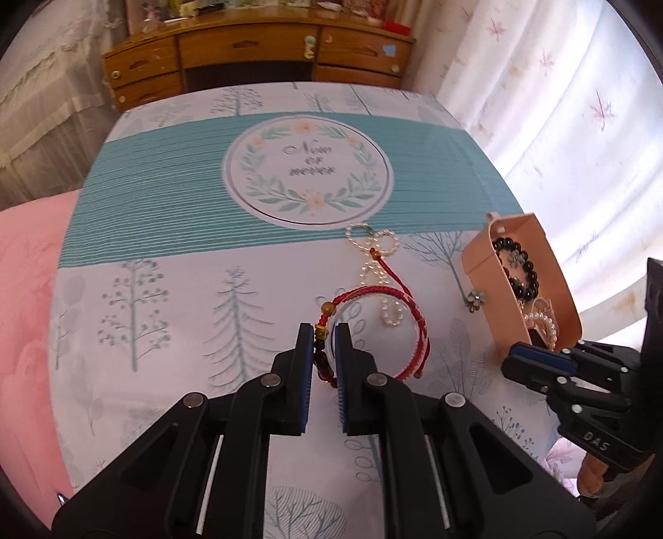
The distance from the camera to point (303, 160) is 0.287 m.
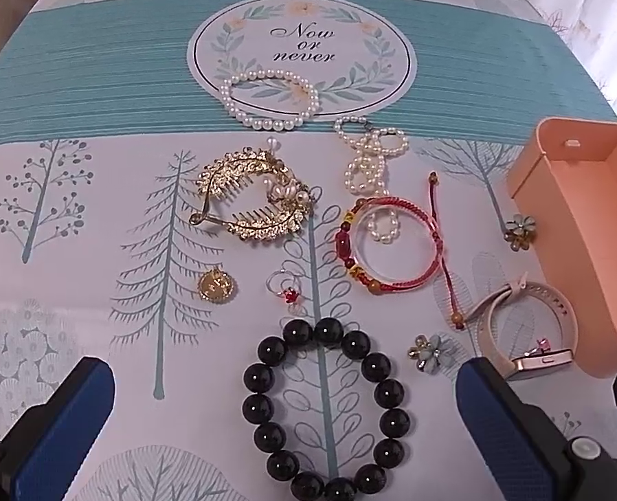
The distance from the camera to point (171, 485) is 0.178 m.
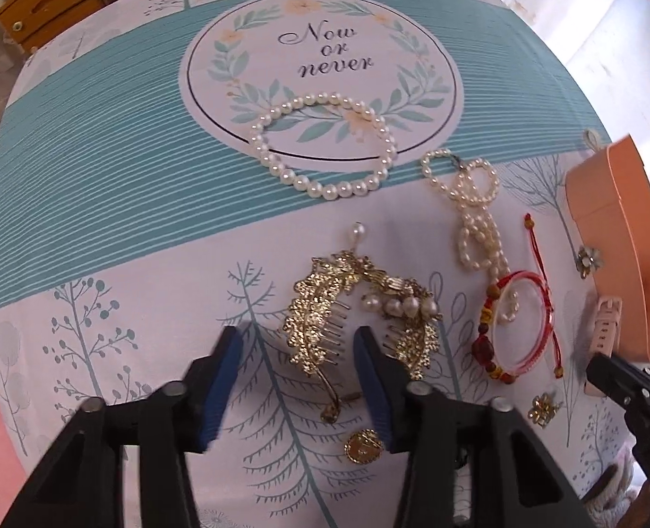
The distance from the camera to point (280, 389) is 0.124 m.
